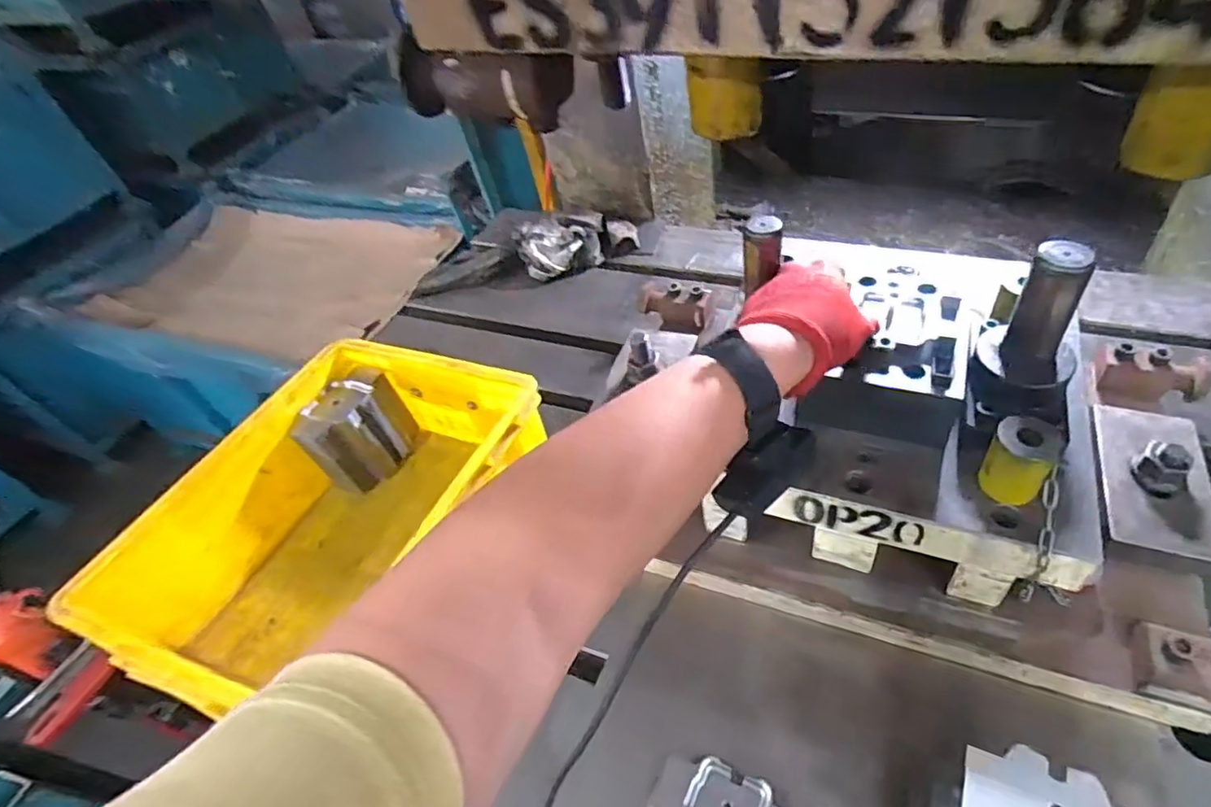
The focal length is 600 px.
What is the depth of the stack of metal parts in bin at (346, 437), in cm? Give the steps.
Opposite edges: (322, 389), (399, 470)
Real size ≈ 11.9 cm
Apparent size = √((399 - 322)² + (470 - 389)²) = 112 px
Distance from the camera = focal length × real size / apparent size = 600 × 11.9 / 112 = 63.8 cm
